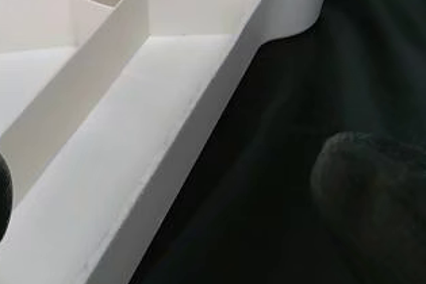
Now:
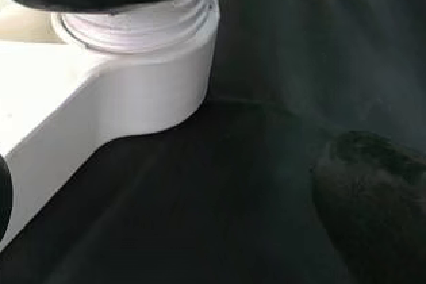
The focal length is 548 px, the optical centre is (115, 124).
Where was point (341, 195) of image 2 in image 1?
on the gripper
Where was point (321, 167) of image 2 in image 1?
on the gripper
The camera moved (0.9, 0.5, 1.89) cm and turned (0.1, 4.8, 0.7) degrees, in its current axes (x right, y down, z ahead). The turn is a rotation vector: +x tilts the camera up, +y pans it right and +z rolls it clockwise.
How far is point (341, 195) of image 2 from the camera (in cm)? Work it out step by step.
Same point in image 1: it moves with the camera, so can't triangulate
Depth by eye ≈ 9.0 cm
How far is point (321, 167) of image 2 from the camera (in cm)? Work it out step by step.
Same point in image 1: it moves with the camera, so can't triangulate
Depth by eye ≈ 9.8 cm
